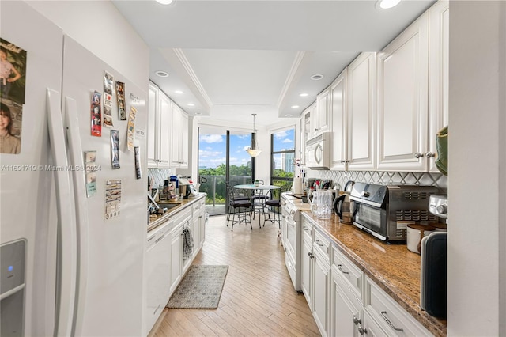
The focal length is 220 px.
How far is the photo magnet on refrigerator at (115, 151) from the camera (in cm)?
98.4
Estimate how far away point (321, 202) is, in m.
2.111
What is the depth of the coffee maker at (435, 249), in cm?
67.1
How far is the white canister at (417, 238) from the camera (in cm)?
119.3
